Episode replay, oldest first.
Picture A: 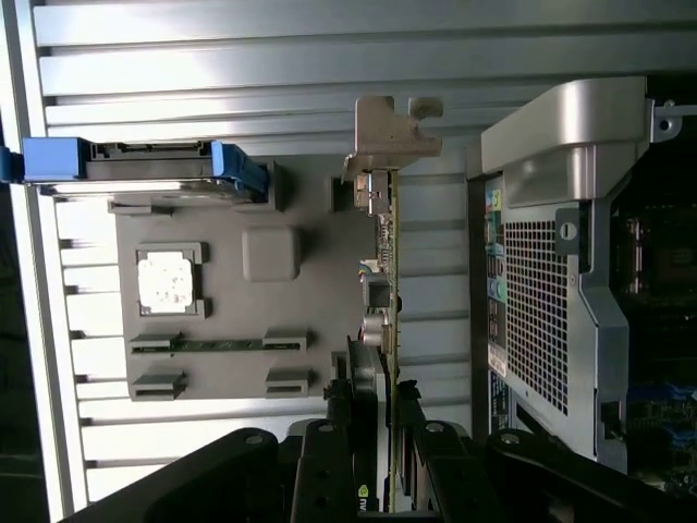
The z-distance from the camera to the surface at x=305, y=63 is 14.1 inches.
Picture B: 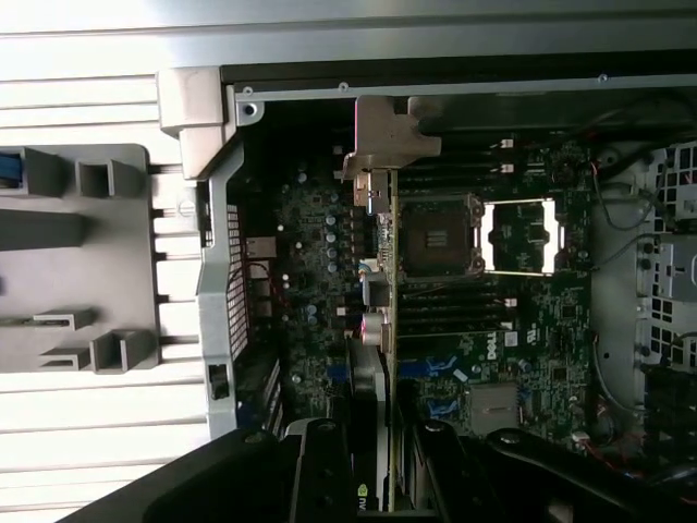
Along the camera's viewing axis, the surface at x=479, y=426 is 15.5 inches out.
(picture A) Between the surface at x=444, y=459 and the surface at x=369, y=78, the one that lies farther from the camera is the surface at x=369, y=78.
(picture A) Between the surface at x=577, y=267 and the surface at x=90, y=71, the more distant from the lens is the surface at x=90, y=71.
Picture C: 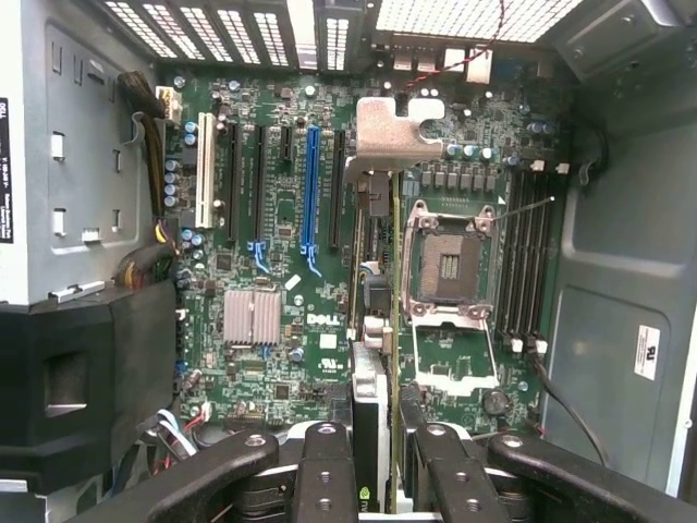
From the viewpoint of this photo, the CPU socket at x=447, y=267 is 13.7 inches away.
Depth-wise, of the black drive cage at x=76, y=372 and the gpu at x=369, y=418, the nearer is the gpu.
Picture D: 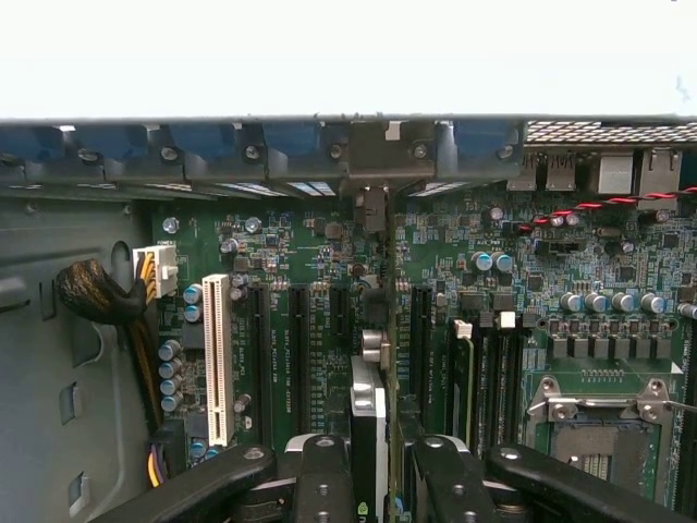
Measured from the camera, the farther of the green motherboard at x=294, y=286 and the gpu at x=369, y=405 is the green motherboard.
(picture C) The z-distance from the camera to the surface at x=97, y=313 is 8.8 inches.
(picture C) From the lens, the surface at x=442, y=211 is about 13.6 inches away.
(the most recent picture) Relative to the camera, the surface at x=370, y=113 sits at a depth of 2.5 inches.
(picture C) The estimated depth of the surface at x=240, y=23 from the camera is 9.8 inches.
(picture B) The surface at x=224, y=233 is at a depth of 9.6 inches.
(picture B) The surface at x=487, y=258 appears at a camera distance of 14.6 inches.
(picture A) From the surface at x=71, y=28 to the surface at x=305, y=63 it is 7.7 inches.
